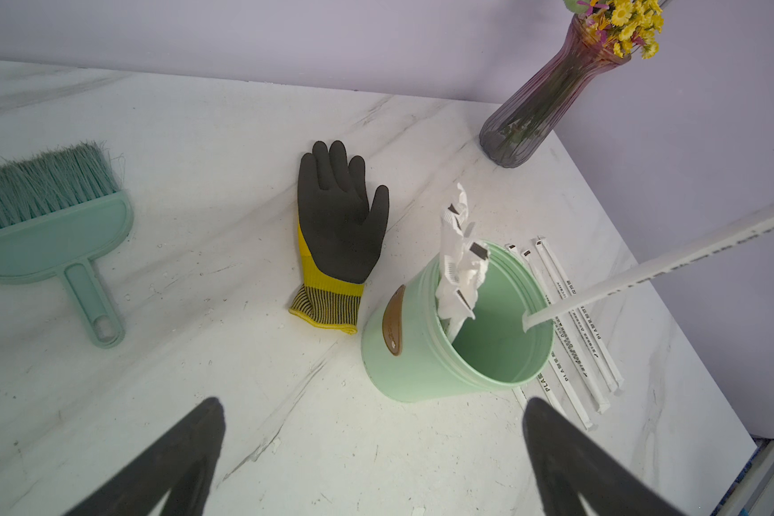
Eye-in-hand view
**Question:** Left or right: which way must the jaws travel to line up with the green hand brush at [43, 212]?
**Answer:** Left.

**Question:** Check the distance from my fingertips to the mint-green storage container at [495, 357]. A rough figure will do.
**Answer:** ~19 centimetres.

**Question:** What's the forward offset of the green hand brush at [43, 212] from the fingertips along the tool axis? A rough figure will do.
**Answer:** ~19 centimetres.

